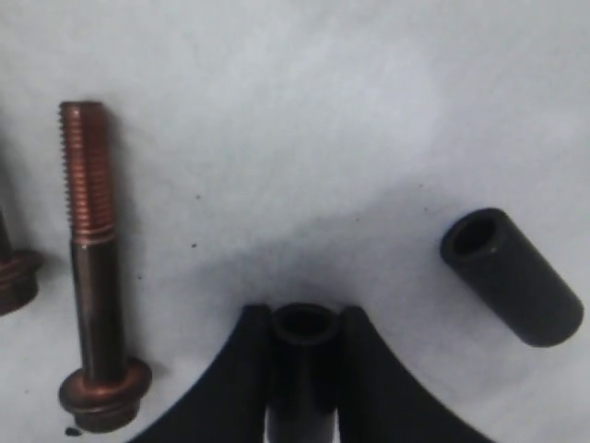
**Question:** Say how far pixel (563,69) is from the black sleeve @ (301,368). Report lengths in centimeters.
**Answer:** 9.4 cm.

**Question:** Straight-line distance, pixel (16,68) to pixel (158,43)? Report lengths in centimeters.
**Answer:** 3.0 cm.

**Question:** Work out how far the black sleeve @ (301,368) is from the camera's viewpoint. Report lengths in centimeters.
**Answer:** 10.2 cm.

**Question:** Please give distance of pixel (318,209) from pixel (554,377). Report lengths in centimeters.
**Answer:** 10.1 cm.

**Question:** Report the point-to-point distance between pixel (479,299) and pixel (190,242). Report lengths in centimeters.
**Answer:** 8.5 cm.

